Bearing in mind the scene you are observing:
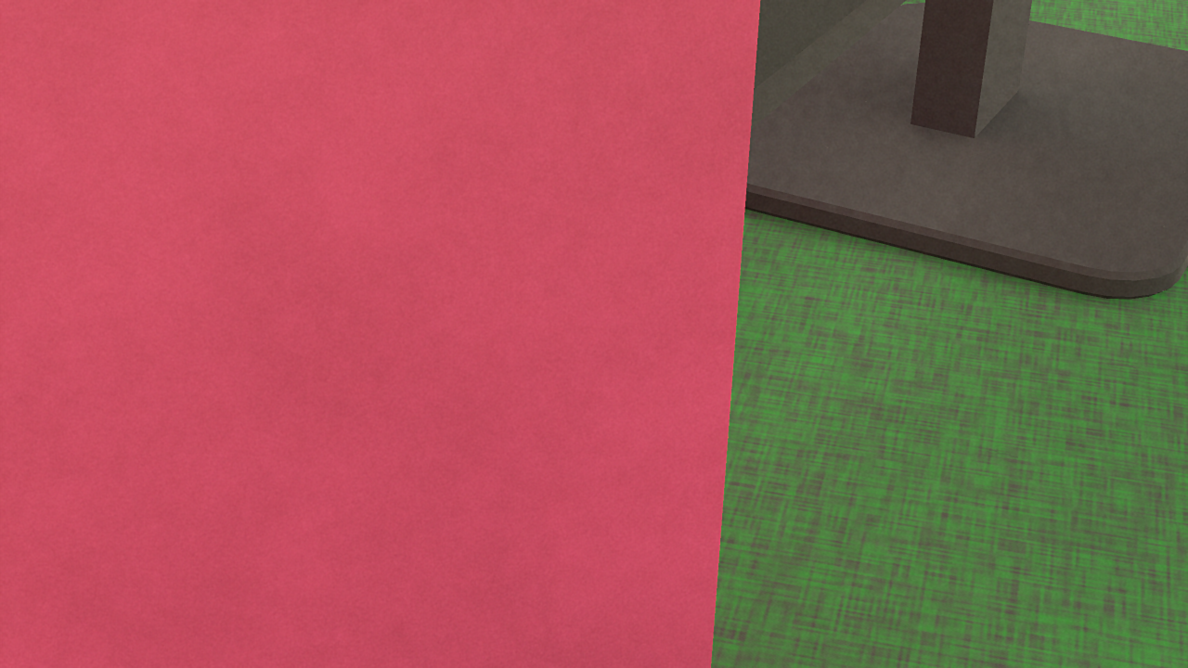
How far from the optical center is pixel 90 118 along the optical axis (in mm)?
247

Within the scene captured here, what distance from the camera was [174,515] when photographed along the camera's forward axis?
11.07 inches

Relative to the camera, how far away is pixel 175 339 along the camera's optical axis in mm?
267

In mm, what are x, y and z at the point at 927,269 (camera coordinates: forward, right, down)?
(614, 111, -21)

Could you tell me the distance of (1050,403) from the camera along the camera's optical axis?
1.779ft

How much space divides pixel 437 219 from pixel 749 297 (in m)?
0.330

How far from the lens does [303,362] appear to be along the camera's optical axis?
10.86 inches

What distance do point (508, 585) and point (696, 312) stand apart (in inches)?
2.25

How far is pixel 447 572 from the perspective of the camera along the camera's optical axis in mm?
304

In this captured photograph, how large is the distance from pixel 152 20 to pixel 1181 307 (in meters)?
0.432

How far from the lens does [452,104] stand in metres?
0.263

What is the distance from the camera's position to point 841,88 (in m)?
0.724

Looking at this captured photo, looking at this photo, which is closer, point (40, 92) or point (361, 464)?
point (40, 92)

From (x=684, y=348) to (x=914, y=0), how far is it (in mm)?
583

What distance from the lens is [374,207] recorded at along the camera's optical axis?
0.267 m

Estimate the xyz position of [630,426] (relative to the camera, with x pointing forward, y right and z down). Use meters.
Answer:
(0.302, 0.006, 0.015)

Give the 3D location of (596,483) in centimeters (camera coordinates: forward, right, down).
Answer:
(30.6, 0.0, 2.5)

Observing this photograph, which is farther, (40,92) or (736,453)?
(736,453)

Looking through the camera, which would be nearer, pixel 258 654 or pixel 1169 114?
pixel 258 654

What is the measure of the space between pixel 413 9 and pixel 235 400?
0.065 m

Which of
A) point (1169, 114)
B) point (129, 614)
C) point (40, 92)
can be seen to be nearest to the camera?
point (40, 92)

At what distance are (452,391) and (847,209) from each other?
0.363 meters

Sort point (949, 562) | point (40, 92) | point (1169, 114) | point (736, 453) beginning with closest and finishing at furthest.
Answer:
point (40, 92) < point (949, 562) < point (736, 453) < point (1169, 114)
